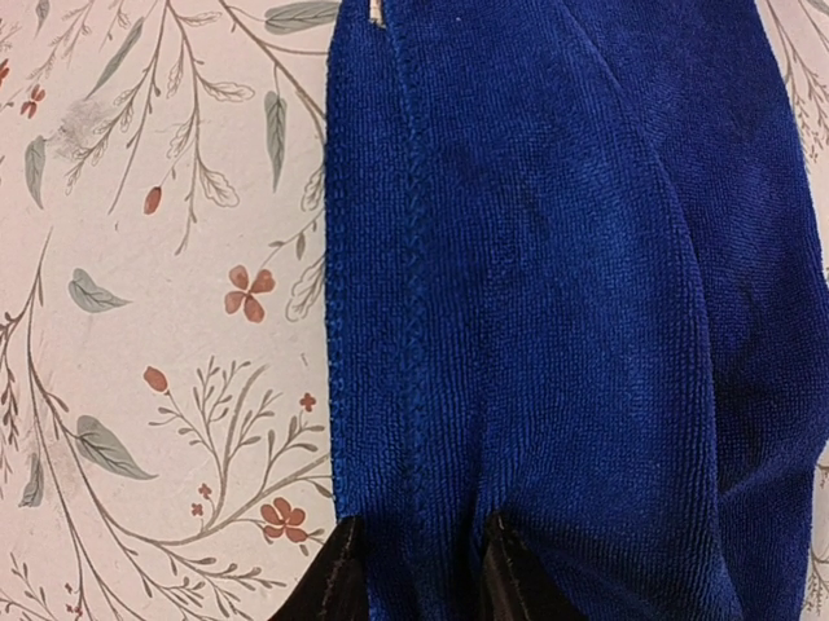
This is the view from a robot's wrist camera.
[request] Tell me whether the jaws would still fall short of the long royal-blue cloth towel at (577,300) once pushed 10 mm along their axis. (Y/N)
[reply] Y
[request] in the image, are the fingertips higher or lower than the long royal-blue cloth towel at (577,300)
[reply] lower
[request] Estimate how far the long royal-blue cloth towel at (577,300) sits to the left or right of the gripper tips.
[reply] 0.034 m right
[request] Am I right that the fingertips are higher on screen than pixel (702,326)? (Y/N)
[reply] N
